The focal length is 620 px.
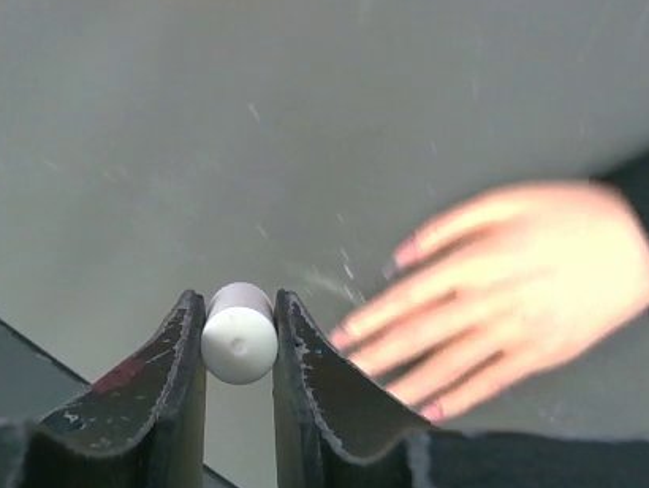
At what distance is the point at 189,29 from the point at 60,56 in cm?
9.2

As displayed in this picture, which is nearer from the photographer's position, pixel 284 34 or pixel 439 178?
pixel 439 178

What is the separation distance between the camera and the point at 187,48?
15.07 inches

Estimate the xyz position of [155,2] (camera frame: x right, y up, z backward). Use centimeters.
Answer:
(-11.0, 15.8, -39.0)

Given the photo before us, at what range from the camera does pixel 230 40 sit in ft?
1.242

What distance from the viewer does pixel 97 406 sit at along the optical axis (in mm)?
80

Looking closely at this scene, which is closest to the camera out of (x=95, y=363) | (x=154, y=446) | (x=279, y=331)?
(x=154, y=446)

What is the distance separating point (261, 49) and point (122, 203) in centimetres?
12.8

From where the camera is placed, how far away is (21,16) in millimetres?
406

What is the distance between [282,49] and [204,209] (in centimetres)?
10.8

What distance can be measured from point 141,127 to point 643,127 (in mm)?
284

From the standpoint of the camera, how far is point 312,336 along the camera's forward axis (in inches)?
4.54

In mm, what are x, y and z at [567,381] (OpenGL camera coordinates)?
(121, -68, -326)

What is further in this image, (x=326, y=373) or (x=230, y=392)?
(x=230, y=392)

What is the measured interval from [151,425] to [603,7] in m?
0.356

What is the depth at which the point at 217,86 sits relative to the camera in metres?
0.376

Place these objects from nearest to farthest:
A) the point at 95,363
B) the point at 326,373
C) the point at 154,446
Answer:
the point at 154,446, the point at 326,373, the point at 95,363

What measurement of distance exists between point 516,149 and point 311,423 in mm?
294

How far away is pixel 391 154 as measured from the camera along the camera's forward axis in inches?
13.94

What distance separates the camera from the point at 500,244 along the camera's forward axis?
30.5cm

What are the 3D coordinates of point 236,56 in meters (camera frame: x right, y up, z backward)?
(-0.055, 0.116, -0.377)

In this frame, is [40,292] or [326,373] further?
[40,292]

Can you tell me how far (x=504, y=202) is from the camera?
316 mm
